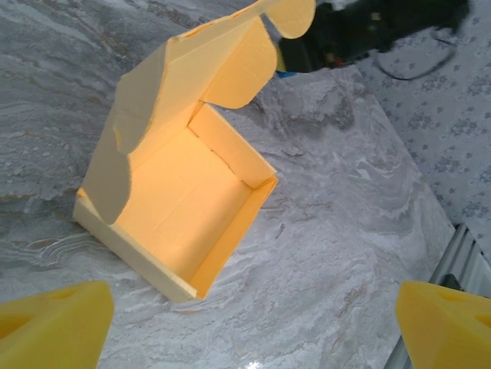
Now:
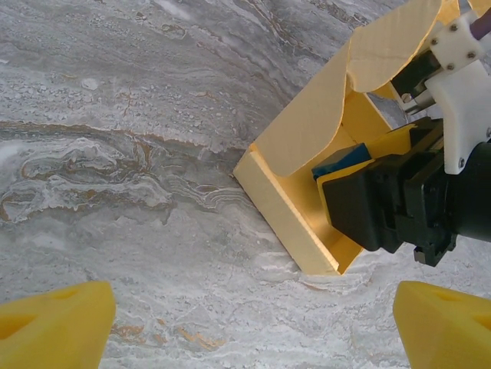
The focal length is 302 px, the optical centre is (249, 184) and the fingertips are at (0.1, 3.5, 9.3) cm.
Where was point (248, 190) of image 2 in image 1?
[95, 232]
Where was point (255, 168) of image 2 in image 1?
[89, 214]
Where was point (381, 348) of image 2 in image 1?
[265, 345]
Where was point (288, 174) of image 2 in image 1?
[113, 222]
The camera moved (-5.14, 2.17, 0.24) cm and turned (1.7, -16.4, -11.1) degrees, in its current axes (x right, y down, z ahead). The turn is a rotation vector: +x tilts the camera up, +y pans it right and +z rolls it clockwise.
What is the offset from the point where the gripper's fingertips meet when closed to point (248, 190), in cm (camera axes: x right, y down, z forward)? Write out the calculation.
Same point in image 1: (95, 232)
Lens distortion: small
Without the rotation = (95, 232) rotated by (-1.7, 16.4, 11.1) degrees = (185, 216)
Parallax in x = 185 - 248 = -63 px
Pixels from centre = 185 - 249 = -64 px
Depth = (focal length * move right - pixels from centre * move ahead) / parallax = (302 * (-5.14) - (-64) * 0.24) / (-63) = (-1552.28 - (-15.36)) / (-63) = -1536.92 / (-63) = 24.4 cm
Right of the camera = (x - centre x) * depth / focal length = (248 - 249) * 24.4 / 302 = -0.1 cm
Down from the camera = (y - centre y) * depth / focal length = (190 - 184) * 24.4 / 302 = 0.5 cm
Offset = (right, down, depth) - fingertips = (-0.1, 0.5, 24.4) - (0.1, 3.5, 9.3) = (-0.2, -3.0, 15.1) cm
Between the fingers? no
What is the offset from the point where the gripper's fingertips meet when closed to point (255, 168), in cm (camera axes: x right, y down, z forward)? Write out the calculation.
Same point in image 1: (89, 214)
Lens distortion: small
Without the rotation = (89, 214) rotated by (-1.7, 16.4, 11.1) degrees = (184, 199)
Parallax in x = 184 - 255 = -71 px
Pixels from centre = 184 - 249 = -65 px
Depth = (focal length * move right - pixels from centre * move ahead) / parallax = (302 * (-5.14) - (-65) * 0.24) / (-71) = (-1552.28 - (-15.6)) / (-71) = -1536.68 / (-71) = 21.6 cm
Right of the camera = (x - centre x) * depth / focal length = (255 - 249) * 21.6 / 302 = 0.4 cm
Down from the camera = (y - centre y) * depth / focal length = (168 - 184) * 21.6 / 302 = -1.1 cm
Offset = (right, down, depth) - fingertips = (0.4, -1.1, 21.6) - (0.1, 3.5, 9.3) = (0.3, -4.6, 12.3) cm
Between the fingers? no
